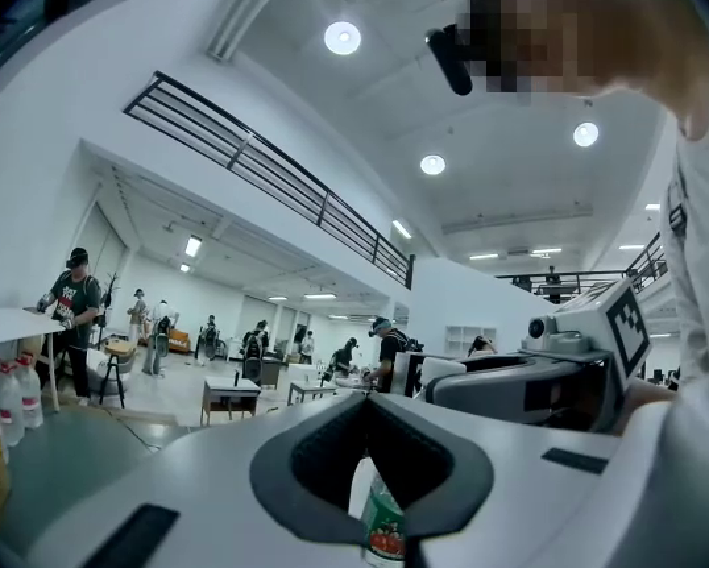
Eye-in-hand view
### What's the camera depth reading for the spot at pixel (298, 327)?
5.69 metres

### How far does the spot at pixel (384, 199) lie from the point of view of this shot?
4.77 metres

### what's the real distance the spot at pixel (431, 310) to the spot at pixel (327, 224)
2.93 metres

### What margin of depth does the spot at pixel (431, 310) have over the spot at pixel (262, 343)?
0.59 metres

### Estimate the distance from the camera to the spot at pixel (233, 309).
5.44 metres

### is the spot at pixel (327, 224) further away than 7 metres from cam
no

